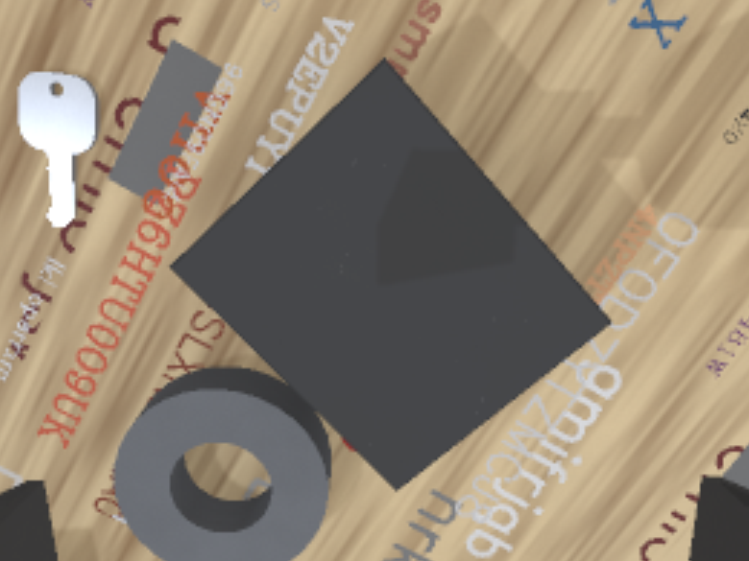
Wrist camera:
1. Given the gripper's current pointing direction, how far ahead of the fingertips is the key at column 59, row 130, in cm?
12.6 centimetres
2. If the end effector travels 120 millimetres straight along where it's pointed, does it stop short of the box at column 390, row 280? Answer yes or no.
no
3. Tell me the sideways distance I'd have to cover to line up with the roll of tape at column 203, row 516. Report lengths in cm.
left 5.3 centimetres
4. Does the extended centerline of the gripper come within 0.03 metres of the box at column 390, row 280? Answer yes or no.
yes
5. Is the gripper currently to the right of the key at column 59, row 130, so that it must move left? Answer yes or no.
yes
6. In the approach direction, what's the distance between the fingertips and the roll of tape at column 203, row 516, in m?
0.113 metres
